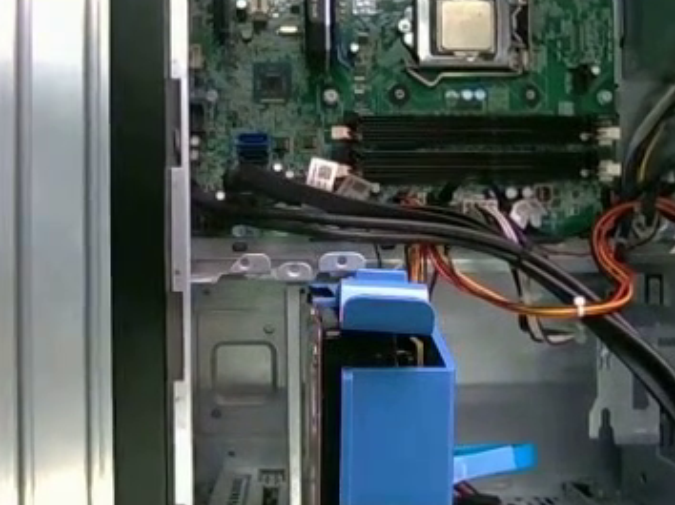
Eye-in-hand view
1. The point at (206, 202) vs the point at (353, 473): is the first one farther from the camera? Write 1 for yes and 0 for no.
1
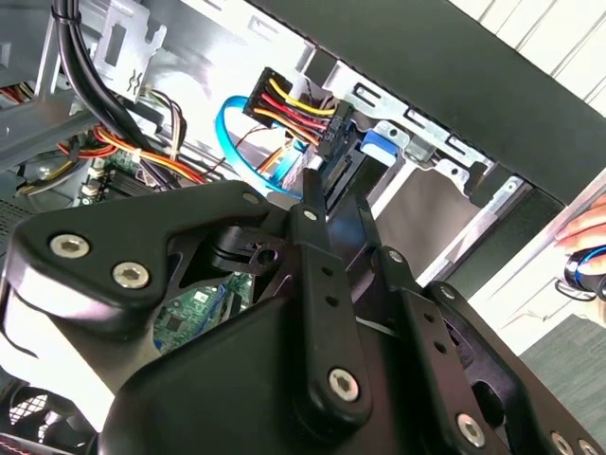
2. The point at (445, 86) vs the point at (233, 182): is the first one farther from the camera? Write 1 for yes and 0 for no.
1
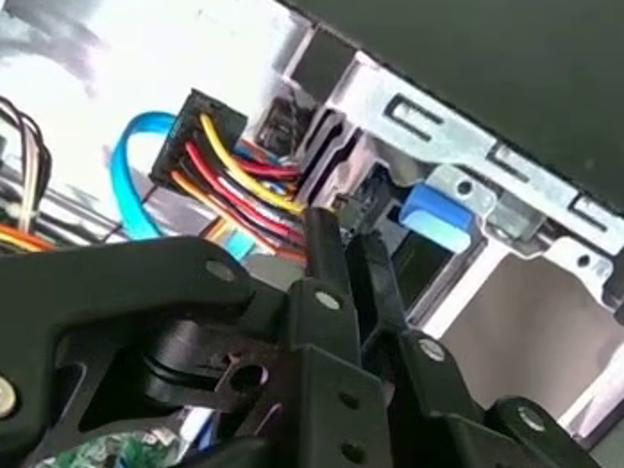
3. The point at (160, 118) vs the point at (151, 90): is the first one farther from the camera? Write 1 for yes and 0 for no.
0
